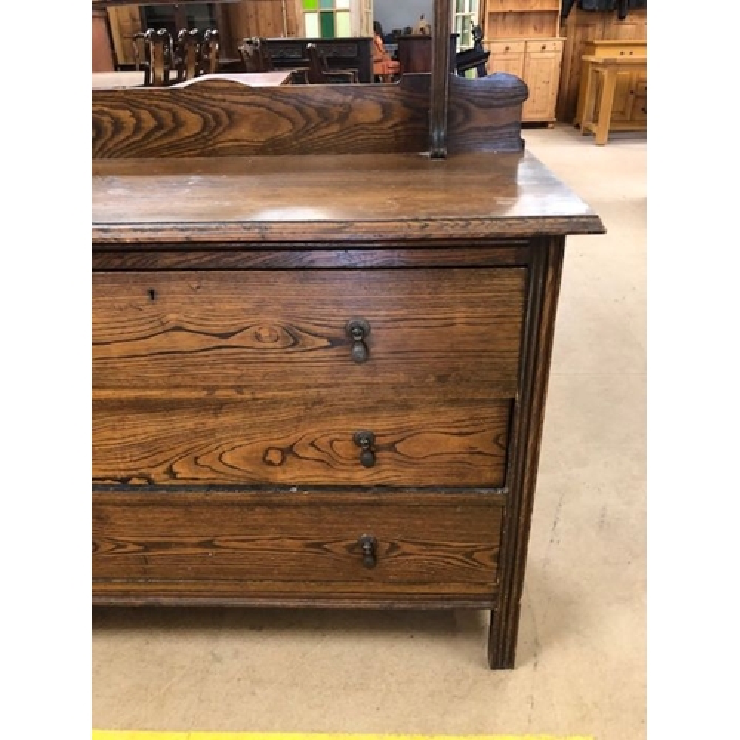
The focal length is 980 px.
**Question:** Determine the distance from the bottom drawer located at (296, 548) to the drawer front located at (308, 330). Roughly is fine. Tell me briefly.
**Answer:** It comes to 0.5 m.

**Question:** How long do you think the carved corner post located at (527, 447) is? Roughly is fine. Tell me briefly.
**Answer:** 0.8 m.

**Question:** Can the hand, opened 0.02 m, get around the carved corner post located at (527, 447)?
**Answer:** no

